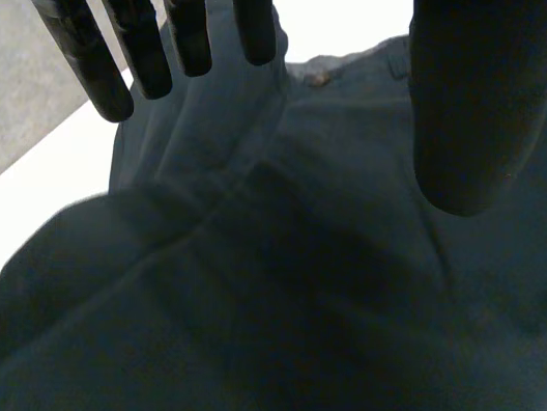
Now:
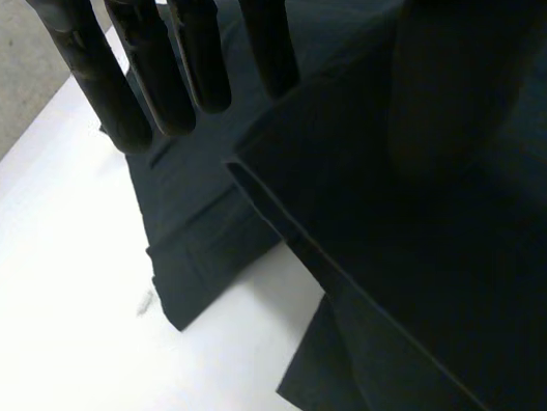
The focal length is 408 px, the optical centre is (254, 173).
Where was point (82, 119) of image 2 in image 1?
[0, 241]
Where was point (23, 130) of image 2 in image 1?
out of view
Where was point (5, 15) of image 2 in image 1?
out of view
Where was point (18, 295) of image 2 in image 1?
out of view
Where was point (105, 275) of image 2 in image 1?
out of view
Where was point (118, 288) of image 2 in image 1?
out of view
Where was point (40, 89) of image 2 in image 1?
out of view
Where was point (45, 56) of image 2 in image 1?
out of view
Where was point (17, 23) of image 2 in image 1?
out of view
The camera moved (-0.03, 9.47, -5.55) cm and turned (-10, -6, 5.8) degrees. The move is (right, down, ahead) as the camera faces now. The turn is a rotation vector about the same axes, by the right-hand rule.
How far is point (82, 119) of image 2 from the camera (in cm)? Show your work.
Same point in image 1: (0, 241)
Lens distortion: small
With the camera's turn undone = (0, 241) rotated by (10, 6, -5.8) degrees = (64, 189)
Disparity in y = 189 - 119 = 70 px
Pixels from centre = 189 - 173 = 16 px
Depth = (focal length · move down - pixels from centre · move ahead) / disparity = (408 · 9.47 - 16 · (-5.55)) / 70 = (3863.76 - (-88.8)) / 70 = 3952.56 / 70 = 56.5 cm
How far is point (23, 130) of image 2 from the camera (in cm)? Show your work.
Same point in image 1: out of view, so can't triangulate
Depth by eye ≈ 71.1 cm
